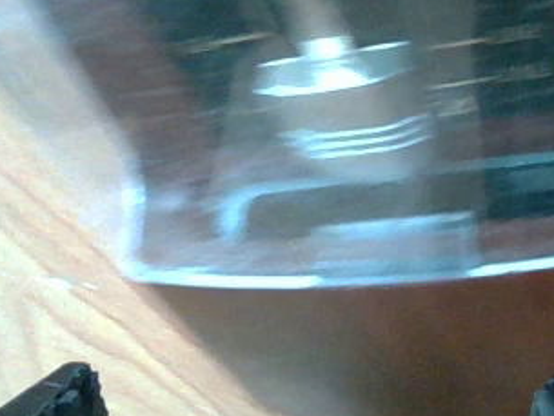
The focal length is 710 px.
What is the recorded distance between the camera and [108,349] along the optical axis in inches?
6.84

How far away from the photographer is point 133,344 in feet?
0.56

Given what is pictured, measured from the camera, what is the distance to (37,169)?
20.7 centimetres

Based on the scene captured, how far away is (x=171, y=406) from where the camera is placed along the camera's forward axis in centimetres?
16.2

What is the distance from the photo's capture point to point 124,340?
6.82 inches

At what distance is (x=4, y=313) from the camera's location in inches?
7.46

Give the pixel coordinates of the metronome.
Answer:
[456, 86]

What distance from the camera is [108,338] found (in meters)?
0.17

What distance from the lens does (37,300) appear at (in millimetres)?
188
